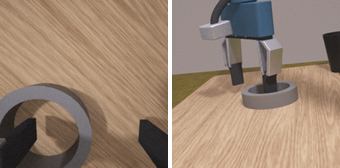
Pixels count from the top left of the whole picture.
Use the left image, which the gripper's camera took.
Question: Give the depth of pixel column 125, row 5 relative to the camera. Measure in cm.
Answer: 11.5 cm

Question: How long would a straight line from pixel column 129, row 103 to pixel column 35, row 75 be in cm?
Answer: 11.0 cm

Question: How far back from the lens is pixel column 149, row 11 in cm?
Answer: 11.6 cm

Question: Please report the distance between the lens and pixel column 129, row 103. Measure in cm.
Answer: 12.7 cm

